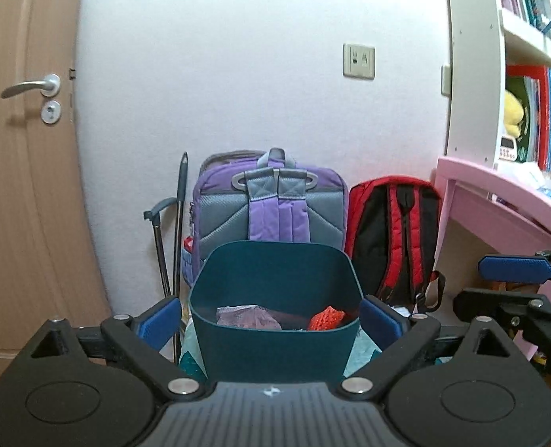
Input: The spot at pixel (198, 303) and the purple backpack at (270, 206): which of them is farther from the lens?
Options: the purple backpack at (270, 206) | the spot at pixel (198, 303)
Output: the purple backpack at (270, 206)
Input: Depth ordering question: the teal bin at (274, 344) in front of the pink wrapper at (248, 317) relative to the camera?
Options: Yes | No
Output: Yes
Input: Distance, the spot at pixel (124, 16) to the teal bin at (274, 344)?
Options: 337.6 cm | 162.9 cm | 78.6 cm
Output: 78.6 cm
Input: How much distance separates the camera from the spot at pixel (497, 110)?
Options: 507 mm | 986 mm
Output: 507 mm
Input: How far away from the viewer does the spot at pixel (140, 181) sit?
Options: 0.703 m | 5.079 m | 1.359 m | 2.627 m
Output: 0.703 m
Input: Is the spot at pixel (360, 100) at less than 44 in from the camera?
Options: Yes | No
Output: Yes
